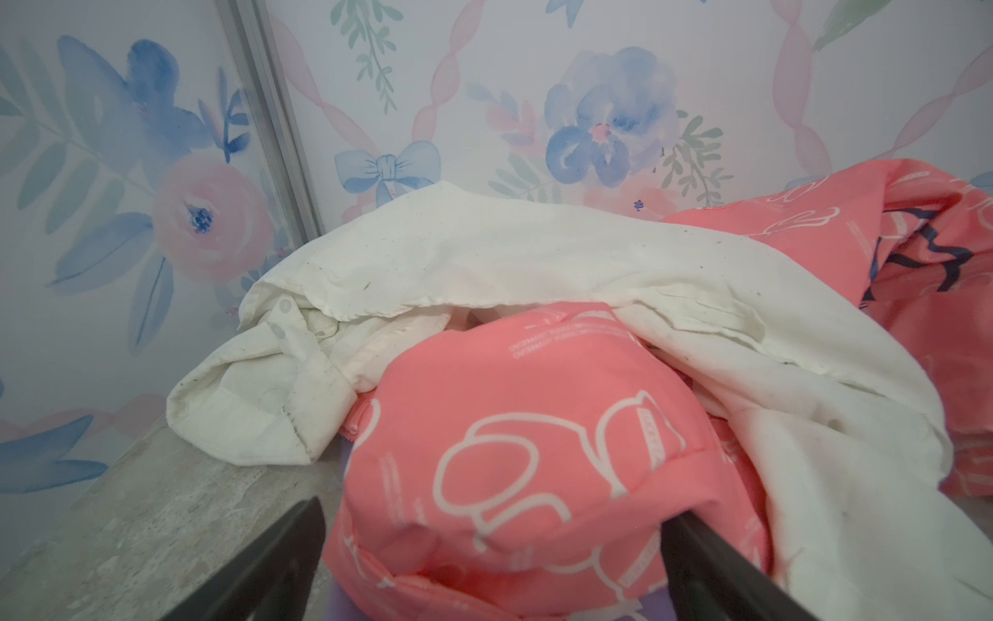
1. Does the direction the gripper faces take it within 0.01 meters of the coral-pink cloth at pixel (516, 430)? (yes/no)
No.
